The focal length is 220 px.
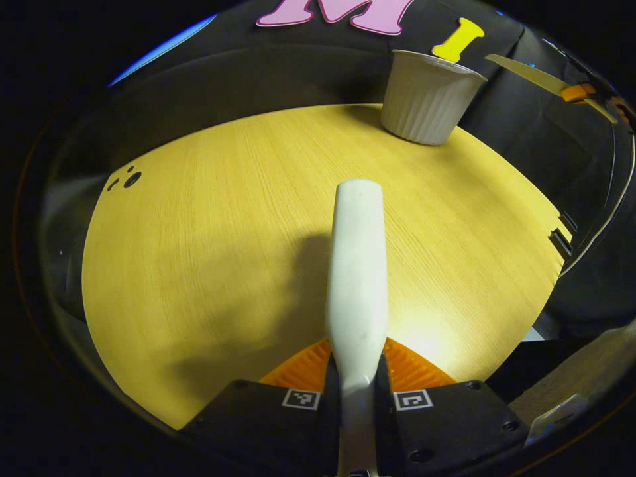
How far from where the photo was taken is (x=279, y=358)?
14.6 cm

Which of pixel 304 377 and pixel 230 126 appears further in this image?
pixel 230 126

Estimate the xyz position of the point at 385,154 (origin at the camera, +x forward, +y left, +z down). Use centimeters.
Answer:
(30.3, -10.4, -15.5)

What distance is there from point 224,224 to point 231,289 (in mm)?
82

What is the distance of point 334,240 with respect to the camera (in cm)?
11.8

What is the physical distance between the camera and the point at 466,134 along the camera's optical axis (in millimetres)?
430

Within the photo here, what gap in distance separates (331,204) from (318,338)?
0.519 feet

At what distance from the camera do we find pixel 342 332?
9.0cm

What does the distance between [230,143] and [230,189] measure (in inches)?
5.34

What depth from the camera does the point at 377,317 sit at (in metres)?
0.09

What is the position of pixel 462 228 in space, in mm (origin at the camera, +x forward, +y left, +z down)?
(224, -182, -15)

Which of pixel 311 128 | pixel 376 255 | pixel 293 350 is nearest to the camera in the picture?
pixel 376 255

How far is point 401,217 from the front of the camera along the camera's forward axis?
0.23 metres

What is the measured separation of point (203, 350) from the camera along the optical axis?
142 mm

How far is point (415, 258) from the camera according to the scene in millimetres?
199

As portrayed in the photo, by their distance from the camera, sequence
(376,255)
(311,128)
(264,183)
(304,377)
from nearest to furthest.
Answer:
(304,377), (376,255), (264,183), (311,128)

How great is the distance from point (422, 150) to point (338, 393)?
410 mm

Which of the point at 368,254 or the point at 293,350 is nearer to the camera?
the point at 368,254

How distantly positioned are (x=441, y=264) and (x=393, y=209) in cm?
9.1

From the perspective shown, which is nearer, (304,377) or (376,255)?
(304,377)

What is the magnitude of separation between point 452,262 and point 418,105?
0.31 metres

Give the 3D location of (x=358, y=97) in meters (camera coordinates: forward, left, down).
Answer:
(0.419, -0.083, -0.406)

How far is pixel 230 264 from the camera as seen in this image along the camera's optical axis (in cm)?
18.9
